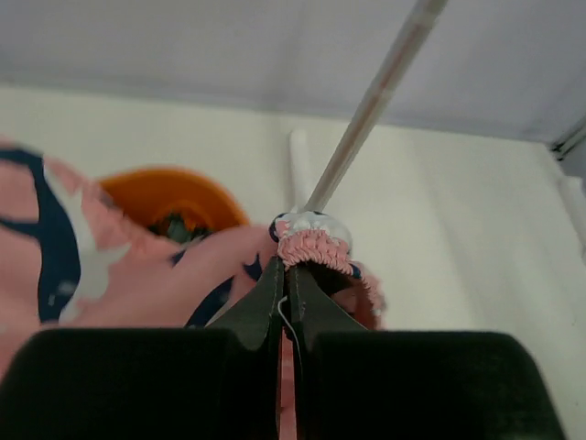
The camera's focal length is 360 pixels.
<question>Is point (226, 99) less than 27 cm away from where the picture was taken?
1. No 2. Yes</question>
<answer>1. No</answer>
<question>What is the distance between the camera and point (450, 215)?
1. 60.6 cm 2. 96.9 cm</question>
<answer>1. 60.6 cm</answer>
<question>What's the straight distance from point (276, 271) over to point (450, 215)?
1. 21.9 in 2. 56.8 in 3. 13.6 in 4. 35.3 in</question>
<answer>1. 21.9 in</answer>
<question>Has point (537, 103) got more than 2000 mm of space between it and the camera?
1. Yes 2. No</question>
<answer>2. No</answer>
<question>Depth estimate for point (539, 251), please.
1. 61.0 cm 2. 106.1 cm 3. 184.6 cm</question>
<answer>1. 61.0 cm</answer>
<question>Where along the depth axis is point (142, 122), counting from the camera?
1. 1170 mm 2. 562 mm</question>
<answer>2. 562 mm</answer>
